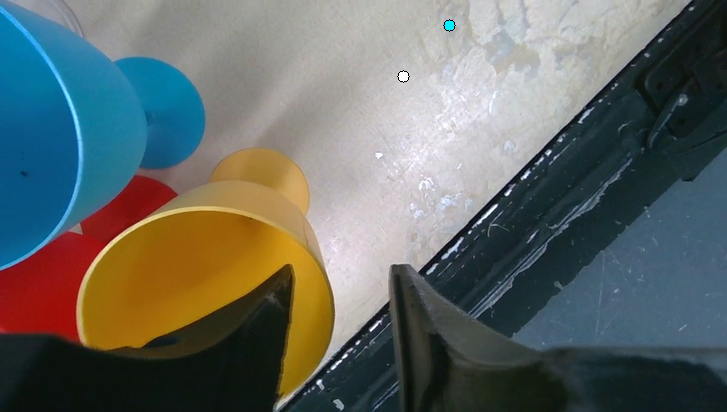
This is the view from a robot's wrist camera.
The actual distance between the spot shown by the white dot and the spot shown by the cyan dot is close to 50 mm.
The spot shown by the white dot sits 274 mm from the camera.
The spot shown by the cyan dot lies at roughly 269 mm from the camera.
